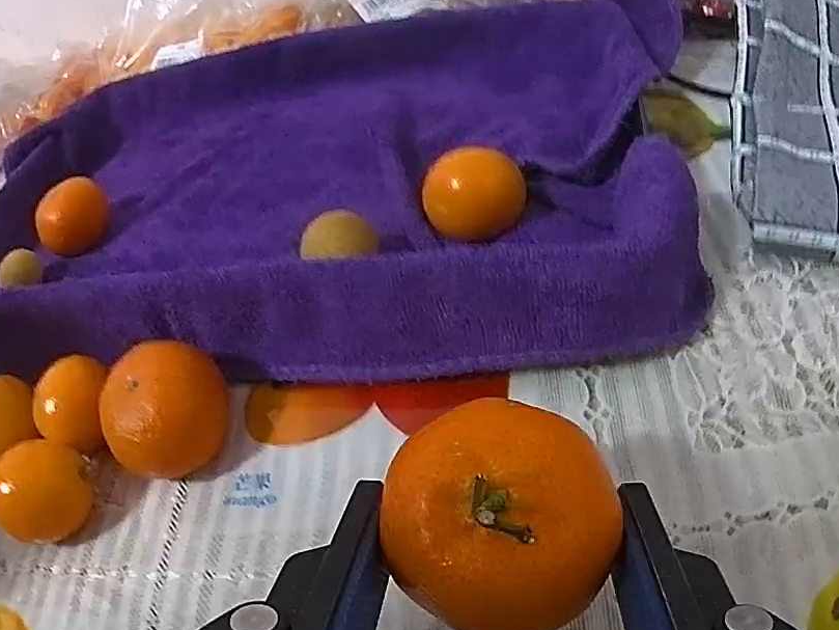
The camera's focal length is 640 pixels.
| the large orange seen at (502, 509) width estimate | 1.6 inches. |
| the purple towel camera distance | 11.7 inches. |
